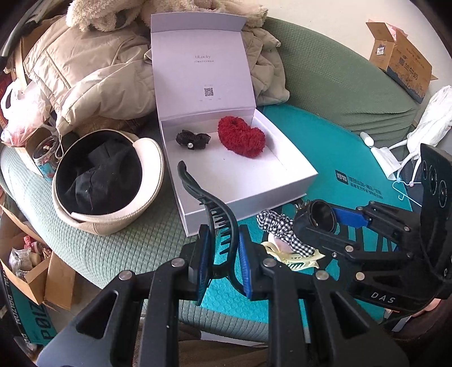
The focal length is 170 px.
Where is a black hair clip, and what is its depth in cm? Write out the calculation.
Location: (189, 139)
Opposite edges: (176, 137), (208, 143)
Size in the image = √((208 − 176)² + (143 − 137)²) = 33 px
Physical size ≈ 6.6 cm
Distance from the camera = focal length × physical size ÷ size in the image = 170 × 6.6 ÷ 33 = 34.0 cm
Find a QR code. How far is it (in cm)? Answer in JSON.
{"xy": [208, 91], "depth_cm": 33.8}
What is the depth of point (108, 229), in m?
0.19
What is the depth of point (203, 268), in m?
0.08
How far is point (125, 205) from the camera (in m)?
0.22
